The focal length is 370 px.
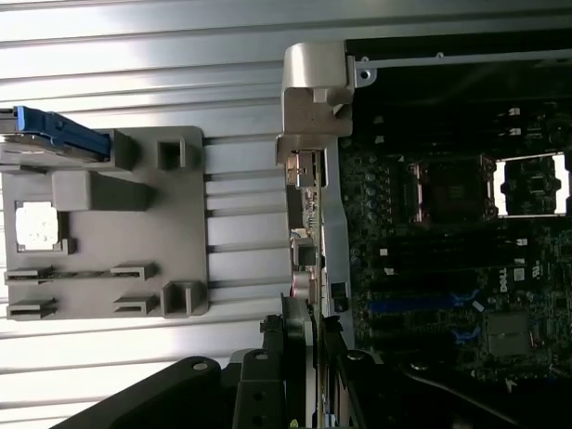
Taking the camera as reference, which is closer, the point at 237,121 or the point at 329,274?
the point at 329,274

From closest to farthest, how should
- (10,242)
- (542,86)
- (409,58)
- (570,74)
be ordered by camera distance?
(409,58) → (570,74) → (542,86) → (10,242)

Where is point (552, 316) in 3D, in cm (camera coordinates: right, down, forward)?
(29.4, 11.2, 40.1)

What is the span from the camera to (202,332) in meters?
0.406

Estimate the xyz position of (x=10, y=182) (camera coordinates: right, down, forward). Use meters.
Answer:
(-0.299, -0.035, 0.389)

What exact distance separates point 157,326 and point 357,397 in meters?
0.368

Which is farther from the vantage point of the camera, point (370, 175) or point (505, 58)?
point (370, 175)

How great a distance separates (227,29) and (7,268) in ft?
1.169

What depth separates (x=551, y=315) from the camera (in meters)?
0.400

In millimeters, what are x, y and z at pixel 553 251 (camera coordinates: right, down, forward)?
(293, 40, 399)

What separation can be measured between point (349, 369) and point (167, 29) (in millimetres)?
412

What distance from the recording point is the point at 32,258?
0.390 m

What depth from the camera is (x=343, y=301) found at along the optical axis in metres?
0.239

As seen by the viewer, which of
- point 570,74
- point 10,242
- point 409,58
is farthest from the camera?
point 10,242

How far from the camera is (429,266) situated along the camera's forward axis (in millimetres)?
390

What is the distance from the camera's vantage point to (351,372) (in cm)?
9.8

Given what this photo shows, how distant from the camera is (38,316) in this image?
370mm

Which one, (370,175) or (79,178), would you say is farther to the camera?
(370,175)

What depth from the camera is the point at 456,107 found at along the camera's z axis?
0.387 m

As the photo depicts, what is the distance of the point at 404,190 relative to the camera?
390 millimetres

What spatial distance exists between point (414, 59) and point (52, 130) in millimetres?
257

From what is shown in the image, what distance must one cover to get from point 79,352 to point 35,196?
0.589 feet

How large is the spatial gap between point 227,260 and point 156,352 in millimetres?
131
